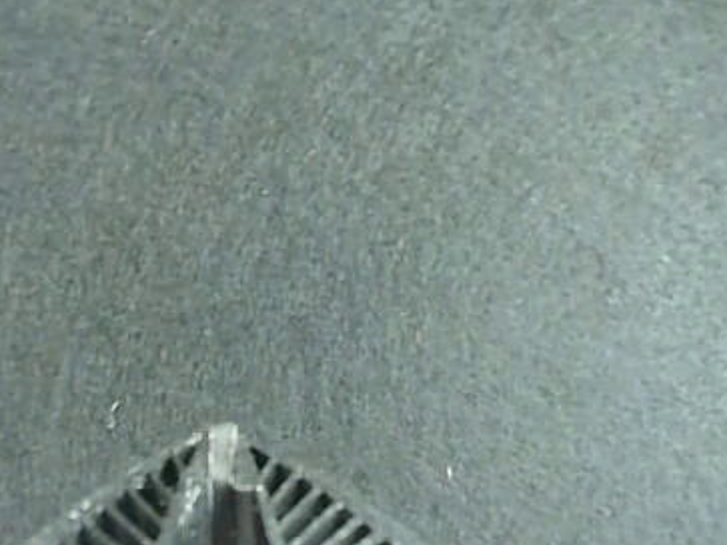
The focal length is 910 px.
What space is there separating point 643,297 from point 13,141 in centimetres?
12.7

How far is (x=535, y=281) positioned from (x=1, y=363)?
102mm

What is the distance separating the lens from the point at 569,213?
18.7cm

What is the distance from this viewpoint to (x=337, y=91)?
0.190 meters

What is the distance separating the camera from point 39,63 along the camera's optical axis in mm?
182

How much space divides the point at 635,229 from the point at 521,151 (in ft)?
0.090

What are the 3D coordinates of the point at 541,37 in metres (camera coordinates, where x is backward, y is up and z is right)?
(-0.201, 0.050, 0.038)

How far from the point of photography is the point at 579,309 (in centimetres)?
18.0

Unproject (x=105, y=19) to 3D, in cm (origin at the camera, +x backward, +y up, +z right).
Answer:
(-18.8, 5.2, -5.4)

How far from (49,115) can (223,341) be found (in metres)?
0.058

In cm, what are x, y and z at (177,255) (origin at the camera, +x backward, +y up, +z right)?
(-17.3, 0.3, -3.6)

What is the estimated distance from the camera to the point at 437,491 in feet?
0.539

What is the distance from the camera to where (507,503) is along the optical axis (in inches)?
6.51

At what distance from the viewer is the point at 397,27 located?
197 mm

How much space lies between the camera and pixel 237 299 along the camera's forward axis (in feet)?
0.562

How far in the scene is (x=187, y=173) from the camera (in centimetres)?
17.9

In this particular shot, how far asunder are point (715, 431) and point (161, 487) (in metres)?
0.111

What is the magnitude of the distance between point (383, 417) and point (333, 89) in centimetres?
6.9
